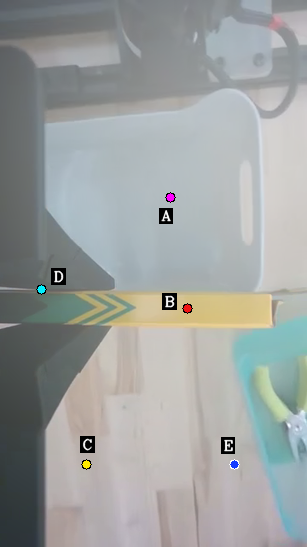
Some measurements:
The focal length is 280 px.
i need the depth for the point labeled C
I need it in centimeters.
30.7 centimeters
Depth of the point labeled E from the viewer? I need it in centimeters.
30.8 centimeters
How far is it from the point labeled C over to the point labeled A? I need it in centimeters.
30.2 centimeters
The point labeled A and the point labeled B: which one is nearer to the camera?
the point labeled B
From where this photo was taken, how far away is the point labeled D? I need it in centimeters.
7.6 centimeters
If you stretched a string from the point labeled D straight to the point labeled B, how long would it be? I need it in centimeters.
4.0 centimeters
